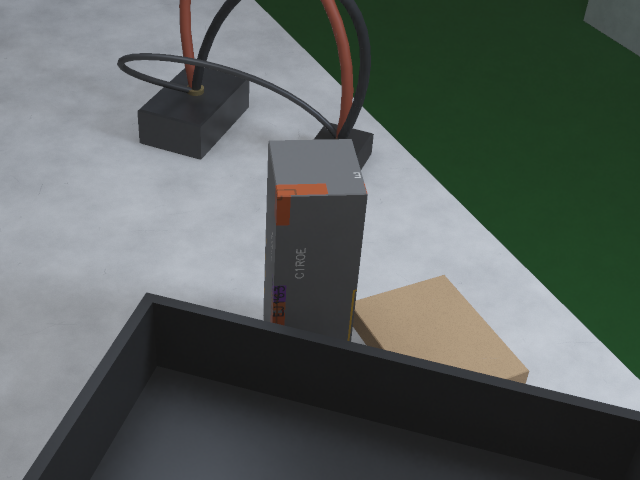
the spot at pixel (286, 19) minus the box near (435, 329) depth: 2.31m
the spot at pixel (218, 26) or the spot at pixel (589, 197) in front: the spot at pixel (218, 26)
camera range to the spot at pixel (594, 55): 3.03m
more remote of the spot at pixel (284, 407) and the spot at pixel (26, 46): the spot at pixel (26, 46)
camera range to the spot at pixel (503, 174): 2.43m
